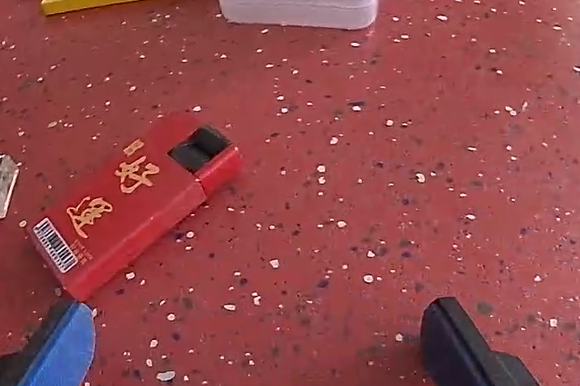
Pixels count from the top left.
<question>Kindly provide the distance between the printed label at (47,235) and the red box at (161,175). (in centimeters) Write numbers in words.</question>
<answer>Four centimetres.</answer>
<question>Measure longest side of the red box at (161,175). (in centimeters) Write numbers in words.</question>
<answer>Seven centimetres.</answer>
<question>camera to the printed label at (47,235) distance pls
(in centimeters) Write numbers in words.</question>
<answer>Fifteen centimetres.</answer>
